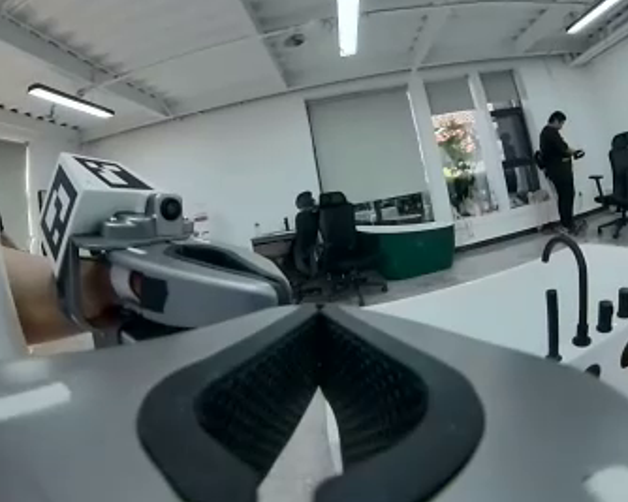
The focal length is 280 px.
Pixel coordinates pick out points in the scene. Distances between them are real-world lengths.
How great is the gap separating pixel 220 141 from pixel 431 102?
10.604ft

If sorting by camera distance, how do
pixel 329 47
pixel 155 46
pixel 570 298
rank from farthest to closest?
pixel 329 47, pixel 155 46, pixel 570 298

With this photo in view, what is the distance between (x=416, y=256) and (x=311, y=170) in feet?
6.077

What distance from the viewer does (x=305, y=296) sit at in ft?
10.435

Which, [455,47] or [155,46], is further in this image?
[455,47]

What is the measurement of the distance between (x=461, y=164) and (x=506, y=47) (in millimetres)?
1920

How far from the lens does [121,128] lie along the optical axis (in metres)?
3.782

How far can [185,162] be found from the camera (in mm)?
3960

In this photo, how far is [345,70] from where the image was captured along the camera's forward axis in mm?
3289

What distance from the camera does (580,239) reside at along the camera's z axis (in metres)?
2.733

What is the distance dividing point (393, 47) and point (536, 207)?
3131mm

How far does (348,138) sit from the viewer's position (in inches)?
150.55

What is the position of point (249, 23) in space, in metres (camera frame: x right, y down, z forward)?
(-0.584, -1.869, 1.828)

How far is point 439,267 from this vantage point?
3.283 metres

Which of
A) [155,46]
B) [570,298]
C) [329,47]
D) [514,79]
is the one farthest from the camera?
[514,79]

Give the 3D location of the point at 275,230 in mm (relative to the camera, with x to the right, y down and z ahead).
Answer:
(-553, -285, 4067)

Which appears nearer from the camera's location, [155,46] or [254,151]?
[155,46]

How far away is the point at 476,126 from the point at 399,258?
2385 mm

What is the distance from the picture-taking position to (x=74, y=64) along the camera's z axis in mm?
1871

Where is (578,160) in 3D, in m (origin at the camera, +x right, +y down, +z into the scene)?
(4.084, -1.096, 3.198)

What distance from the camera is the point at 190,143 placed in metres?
3.889

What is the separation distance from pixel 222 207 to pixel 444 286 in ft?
10.215

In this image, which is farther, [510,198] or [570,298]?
[510,198]
